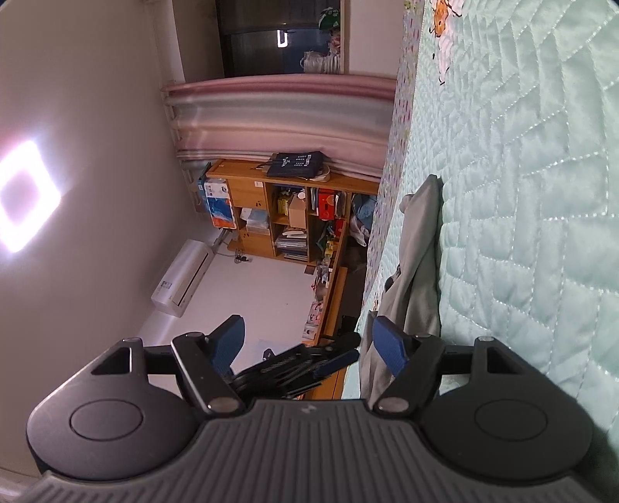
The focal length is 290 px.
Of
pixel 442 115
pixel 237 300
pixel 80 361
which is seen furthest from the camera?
pixel 237 300

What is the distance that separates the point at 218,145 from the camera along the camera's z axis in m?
2.427

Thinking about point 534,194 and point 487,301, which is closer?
point 534,194

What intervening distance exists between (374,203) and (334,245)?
0.488 metres

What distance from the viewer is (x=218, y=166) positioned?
243.6 cm

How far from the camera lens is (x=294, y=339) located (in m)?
2.338

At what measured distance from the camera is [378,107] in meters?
1.804

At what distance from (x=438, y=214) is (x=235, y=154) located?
253.1 centimetres

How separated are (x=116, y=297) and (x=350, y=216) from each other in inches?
84.43

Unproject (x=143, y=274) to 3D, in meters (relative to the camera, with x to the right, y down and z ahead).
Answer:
(-1.595, 0.201, 2.411)

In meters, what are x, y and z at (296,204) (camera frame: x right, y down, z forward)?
(-0.120, -0.407, 2.366)

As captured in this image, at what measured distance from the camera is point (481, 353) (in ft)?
0.233

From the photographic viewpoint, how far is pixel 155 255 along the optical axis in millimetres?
2550

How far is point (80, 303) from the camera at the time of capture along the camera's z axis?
5.538ft

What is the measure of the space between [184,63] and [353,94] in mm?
1551

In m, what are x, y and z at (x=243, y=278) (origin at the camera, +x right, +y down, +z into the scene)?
(-0.664, 0.246, 2.789)

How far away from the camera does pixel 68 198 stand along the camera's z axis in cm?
146.8

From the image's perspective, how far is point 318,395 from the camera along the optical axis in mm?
1551

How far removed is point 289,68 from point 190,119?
1.094 m

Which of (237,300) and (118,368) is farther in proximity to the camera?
(237,300)

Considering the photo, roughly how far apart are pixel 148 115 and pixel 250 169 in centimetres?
108.5

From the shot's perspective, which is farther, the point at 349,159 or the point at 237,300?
the point at 237,300

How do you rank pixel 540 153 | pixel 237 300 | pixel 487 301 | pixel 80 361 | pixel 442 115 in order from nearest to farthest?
pixel 540 153 → pixel 487 301 → pixel 442 115 → pixel 80 361 → pixel 237 300
